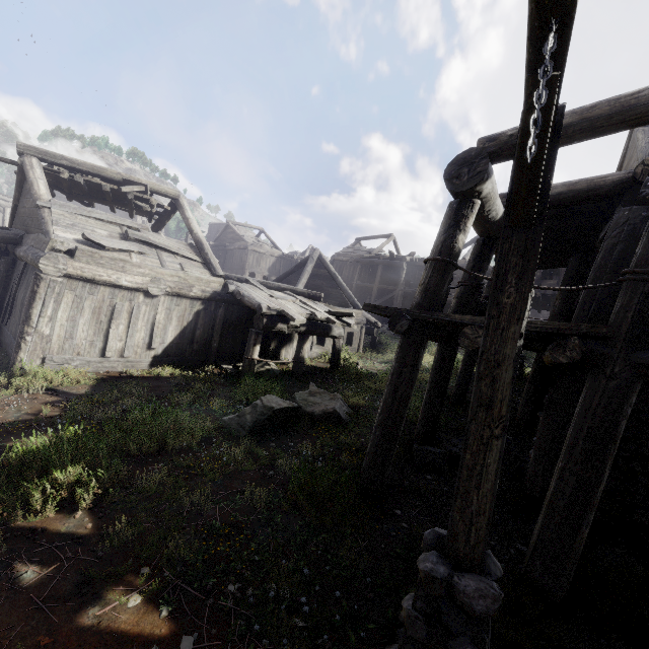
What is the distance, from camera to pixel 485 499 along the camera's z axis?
2475 mm

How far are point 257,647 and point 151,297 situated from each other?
9.30 metres

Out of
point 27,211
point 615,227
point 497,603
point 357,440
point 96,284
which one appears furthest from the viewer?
point 27,211

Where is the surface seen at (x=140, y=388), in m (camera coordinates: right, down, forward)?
(-4.68, 1.64, 8.26)

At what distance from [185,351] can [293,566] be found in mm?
8789

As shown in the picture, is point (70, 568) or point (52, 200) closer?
point (70, 568)

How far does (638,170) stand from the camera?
209 inches

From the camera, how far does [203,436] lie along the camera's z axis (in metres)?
6.48

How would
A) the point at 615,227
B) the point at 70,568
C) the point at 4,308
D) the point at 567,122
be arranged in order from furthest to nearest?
the point at 4,308 → the point at 615,227 → the point at 567,122 → the point at 70,568

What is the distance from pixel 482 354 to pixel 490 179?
10.3 feet

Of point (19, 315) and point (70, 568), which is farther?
point (19, 315)

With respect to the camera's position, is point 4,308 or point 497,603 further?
point 4,308

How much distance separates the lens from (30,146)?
416 inches

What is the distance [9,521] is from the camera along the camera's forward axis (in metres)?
3.74

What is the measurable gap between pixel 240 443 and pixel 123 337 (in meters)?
5.60

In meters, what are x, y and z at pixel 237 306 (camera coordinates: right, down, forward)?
(-3.29, -0.67, 12.33)

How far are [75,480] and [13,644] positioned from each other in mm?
2179

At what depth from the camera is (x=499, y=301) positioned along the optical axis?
2.52m

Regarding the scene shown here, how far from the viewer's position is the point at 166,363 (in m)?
10.6

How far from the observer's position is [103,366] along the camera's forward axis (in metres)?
9.27

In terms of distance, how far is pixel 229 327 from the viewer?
40.2 ft

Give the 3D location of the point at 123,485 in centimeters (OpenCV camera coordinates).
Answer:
(-292, 234, 471)

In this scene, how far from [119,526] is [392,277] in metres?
29.9
